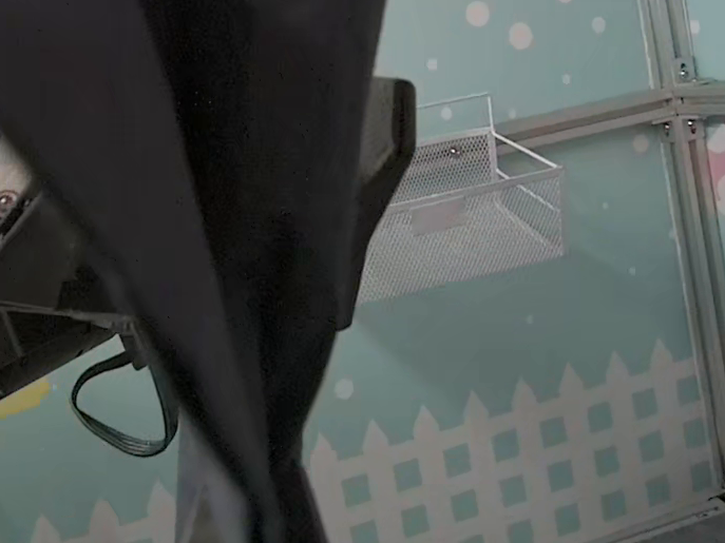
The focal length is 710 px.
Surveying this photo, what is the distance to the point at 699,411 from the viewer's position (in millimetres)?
967

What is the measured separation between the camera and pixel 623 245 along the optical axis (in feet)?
2.947

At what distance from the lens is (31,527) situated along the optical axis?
0.752 m

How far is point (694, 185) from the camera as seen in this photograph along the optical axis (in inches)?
34.68

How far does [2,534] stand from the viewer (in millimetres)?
745

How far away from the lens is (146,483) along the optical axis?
77.8 cm

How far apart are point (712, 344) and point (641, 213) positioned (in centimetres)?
16.2

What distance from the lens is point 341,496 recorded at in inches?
33.45

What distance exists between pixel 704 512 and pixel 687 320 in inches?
7.61

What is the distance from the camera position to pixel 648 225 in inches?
35.51

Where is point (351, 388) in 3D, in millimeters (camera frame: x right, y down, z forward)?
(-19, 113, 832)

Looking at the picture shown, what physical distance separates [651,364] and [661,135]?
25.4cm

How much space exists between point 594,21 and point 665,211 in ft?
0.749

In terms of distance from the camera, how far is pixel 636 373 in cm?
93.4

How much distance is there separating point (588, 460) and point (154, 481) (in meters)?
0.501

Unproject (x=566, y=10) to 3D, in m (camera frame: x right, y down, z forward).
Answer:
(0.232, -0.287, 0.822)

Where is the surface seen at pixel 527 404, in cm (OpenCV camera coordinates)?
(17.9, 13.1, 89.9)
